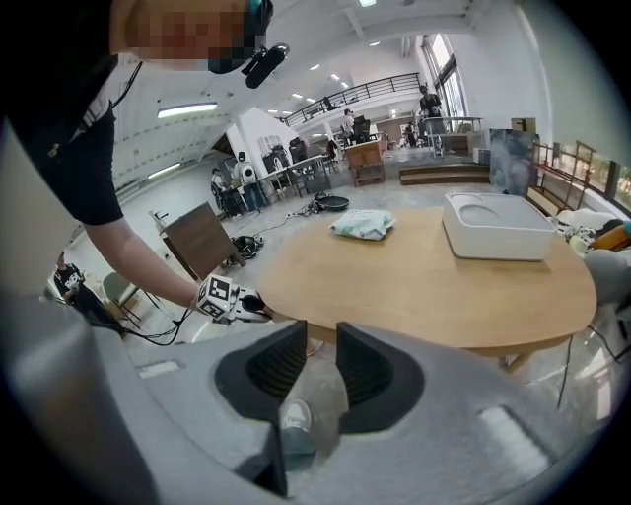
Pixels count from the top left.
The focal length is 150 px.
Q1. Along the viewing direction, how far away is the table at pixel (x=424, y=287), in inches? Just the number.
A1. 9.8

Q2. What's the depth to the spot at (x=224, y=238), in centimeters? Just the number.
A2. 135.7

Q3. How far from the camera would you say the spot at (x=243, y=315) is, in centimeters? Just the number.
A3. 35.0

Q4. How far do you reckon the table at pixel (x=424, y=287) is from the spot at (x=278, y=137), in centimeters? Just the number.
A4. 556.6

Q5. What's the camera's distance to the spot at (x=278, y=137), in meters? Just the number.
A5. 4.142

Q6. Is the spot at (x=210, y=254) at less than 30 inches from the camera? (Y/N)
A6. N

